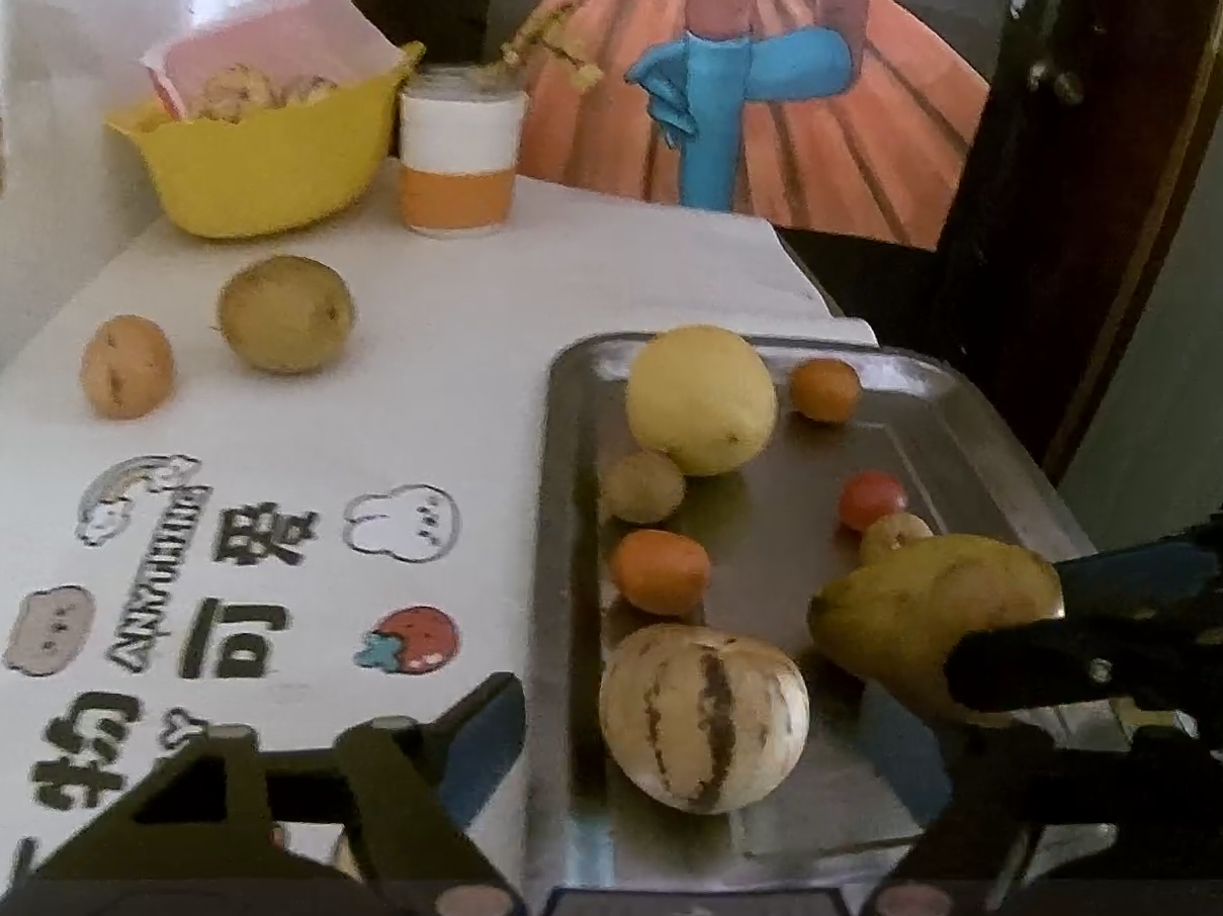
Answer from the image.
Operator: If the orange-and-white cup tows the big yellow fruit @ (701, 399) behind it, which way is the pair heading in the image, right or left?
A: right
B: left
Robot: B: left
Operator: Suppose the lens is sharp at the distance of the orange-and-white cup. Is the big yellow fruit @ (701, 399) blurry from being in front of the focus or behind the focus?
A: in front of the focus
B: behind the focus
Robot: A: in front of the focus
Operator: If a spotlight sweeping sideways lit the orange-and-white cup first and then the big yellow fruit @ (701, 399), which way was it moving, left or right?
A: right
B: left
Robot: A: right
